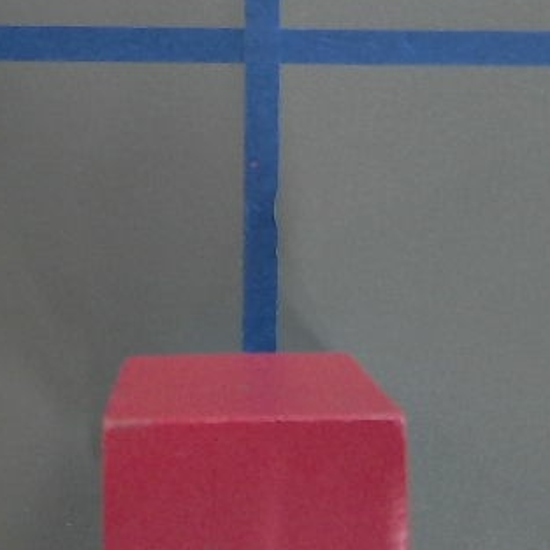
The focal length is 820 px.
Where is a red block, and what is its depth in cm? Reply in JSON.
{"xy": [257, 468], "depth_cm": 13.7}
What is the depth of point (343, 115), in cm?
23.4
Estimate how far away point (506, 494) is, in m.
0.235
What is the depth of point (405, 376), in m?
0.234
